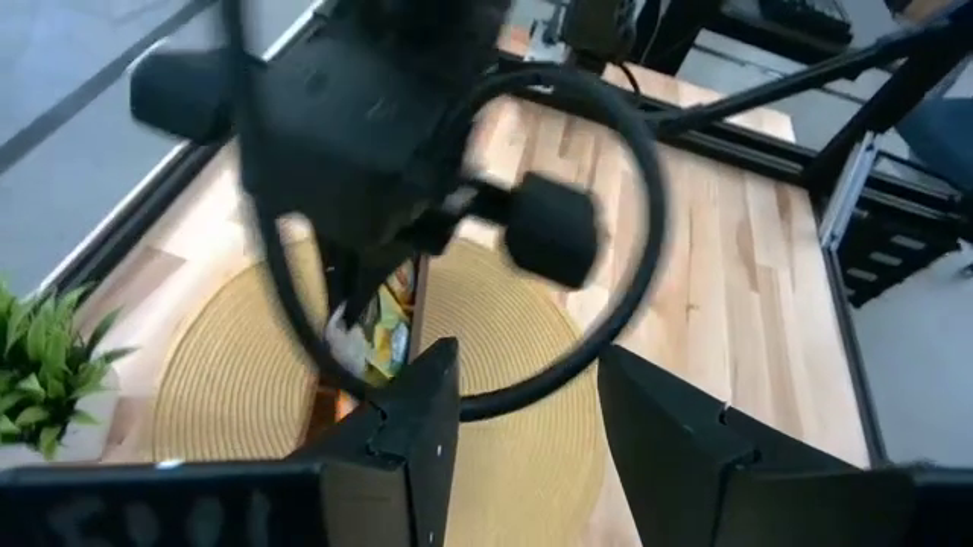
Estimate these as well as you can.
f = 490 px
For the fingers to point straight at the small green potted plant, how much horizontal and vertical travel is needed, in mm? Reply in plain English. 260 millimeters to the left and 96 millimeters down, then it's aligned.
If the gripper moves 340 millimeters in the direction it points, is it still short of the small green potted plant, or not? Answer yes or no. No
